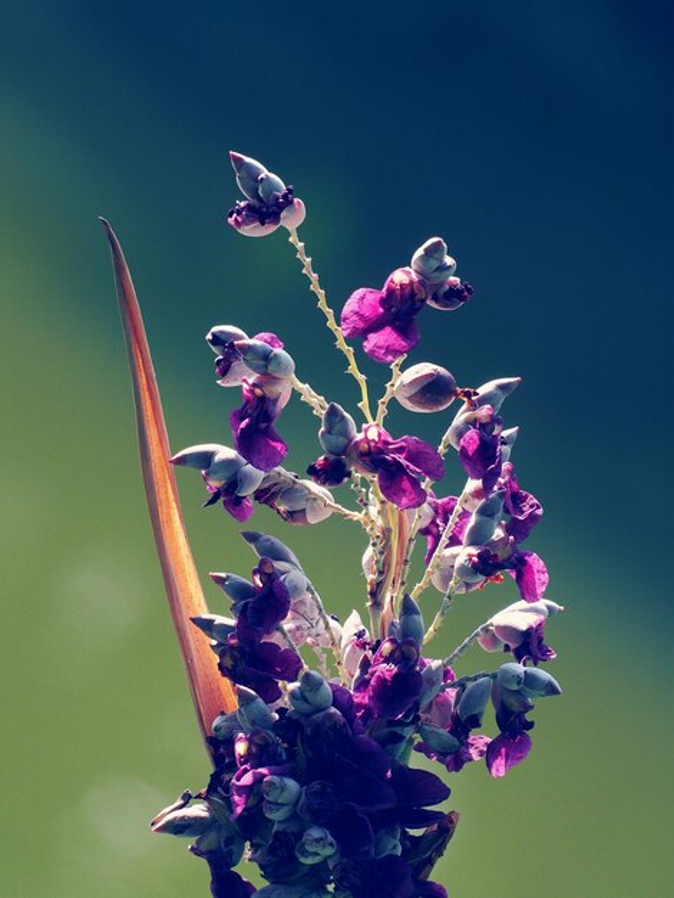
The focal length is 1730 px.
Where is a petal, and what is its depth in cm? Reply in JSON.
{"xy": [257, 441], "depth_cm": 32.3}
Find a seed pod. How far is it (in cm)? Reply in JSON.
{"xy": [426, 388], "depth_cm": 32.8}
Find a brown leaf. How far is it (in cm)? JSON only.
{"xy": [169, 507], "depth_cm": 35.3}
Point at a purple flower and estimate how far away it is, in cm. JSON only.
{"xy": [263, 402], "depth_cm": 32.7}
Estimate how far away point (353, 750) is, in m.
0.31
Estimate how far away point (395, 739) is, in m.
0.31
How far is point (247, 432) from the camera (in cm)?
32.4
